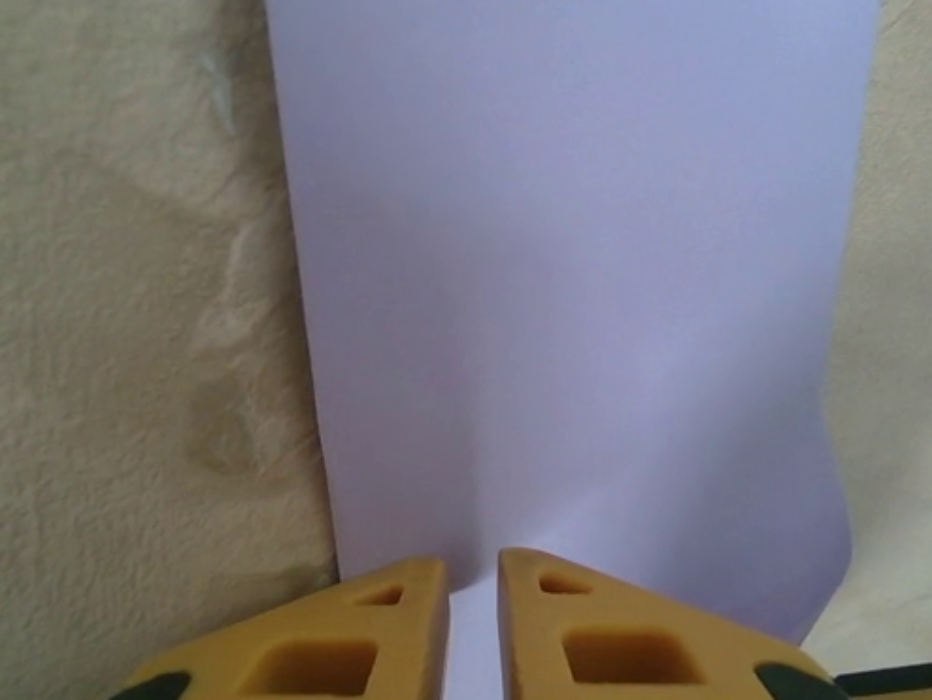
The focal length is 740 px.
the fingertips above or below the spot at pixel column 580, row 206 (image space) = Below
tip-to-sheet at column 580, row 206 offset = Right 13 mm / up 45 mm / forward 14 mm
